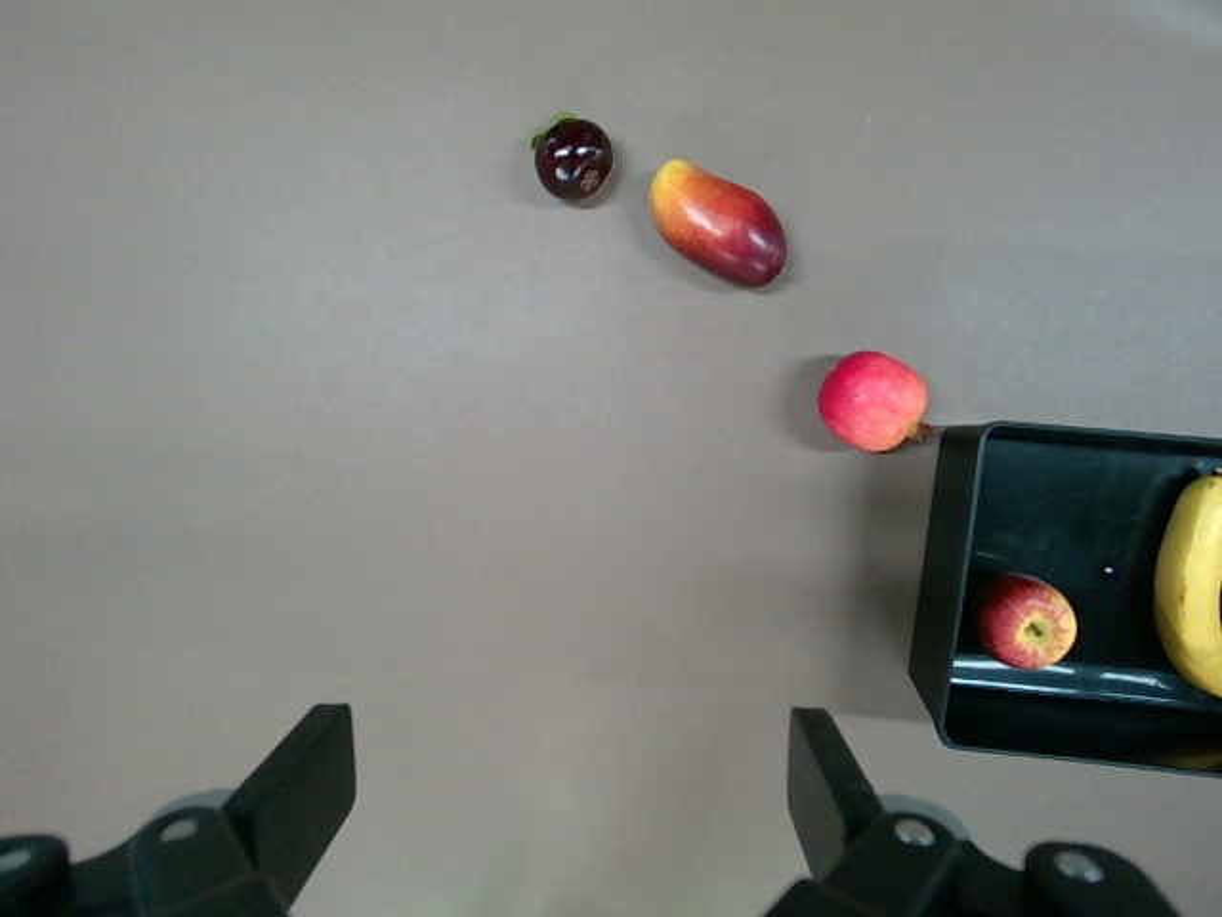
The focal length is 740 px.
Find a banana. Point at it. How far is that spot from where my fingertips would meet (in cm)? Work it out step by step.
Where the fingertips would meet: pixel (570, 746), depth ~ 16.4 cm
Banana: pixel (1192, 581), depth ~ 57.3 cm
Forward = object depth - fingertip depth = 57.3 - 16.4 = 40.9 cm
Right of the fingertips ~ 46.0 cm
Down from the fingertips ~ 2.8 cm
Straight-line distance = sqrt(forward**2 + right**2 + down**2) = sqrt(40.9**2 + 46.0**2 + 2.8**2) = 61.6 cm
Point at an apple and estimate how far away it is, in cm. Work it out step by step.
Pixel: (1028, 621)
Opposite edges: (978, 621), (1075, 621)
Size in the image = 1075 - 978 = 97 px
Physical size ~ 7.0 cm
Distance from the camera = focal length * physical size / size in the image = 740 * 7.0 / 97 = 53.4 cm
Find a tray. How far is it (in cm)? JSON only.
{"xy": [946, 574], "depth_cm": 56.0}
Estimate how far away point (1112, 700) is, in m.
0.63
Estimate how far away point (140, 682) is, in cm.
69.2
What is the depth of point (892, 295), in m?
0.60
